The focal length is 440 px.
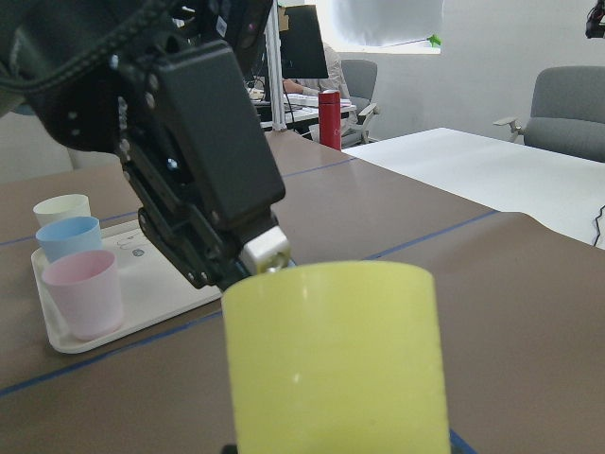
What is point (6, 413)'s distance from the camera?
0.409 metres

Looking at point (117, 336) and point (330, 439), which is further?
point (117, 336)

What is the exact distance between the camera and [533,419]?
368mm

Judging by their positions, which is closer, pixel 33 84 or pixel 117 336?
pixel 33 84

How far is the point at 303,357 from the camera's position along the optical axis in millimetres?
121

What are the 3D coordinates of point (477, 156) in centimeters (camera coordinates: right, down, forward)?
(54.1, -21.4, 135.7)

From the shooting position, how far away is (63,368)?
46.2 cm

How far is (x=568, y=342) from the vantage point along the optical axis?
44.8 cm

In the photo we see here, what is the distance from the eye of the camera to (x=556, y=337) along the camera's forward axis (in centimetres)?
45.7

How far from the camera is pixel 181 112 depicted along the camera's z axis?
0.520ft

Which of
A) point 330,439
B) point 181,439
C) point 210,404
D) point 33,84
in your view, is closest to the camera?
point 330,439

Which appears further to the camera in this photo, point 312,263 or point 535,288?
point 312,263

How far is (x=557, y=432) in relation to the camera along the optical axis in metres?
0.356

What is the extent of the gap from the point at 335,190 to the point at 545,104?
1875 mm

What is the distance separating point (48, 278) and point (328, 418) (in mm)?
454

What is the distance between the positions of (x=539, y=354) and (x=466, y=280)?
0.465 feet

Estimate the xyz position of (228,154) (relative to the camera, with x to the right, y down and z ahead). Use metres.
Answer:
(-0.030, -0.028, 0.172)

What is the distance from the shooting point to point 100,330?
1.625 ft

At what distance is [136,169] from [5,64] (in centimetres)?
6.8

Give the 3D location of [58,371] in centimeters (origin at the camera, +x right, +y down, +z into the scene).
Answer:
(-25.8, 15.3, 45.8)

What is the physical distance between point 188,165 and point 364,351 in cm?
10.0

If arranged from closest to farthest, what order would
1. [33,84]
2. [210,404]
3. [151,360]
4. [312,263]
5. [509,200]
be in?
[33,84]
[210,404]
[151,360]
[312,263]
[509,200]

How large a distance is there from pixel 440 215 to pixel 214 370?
1.548ft
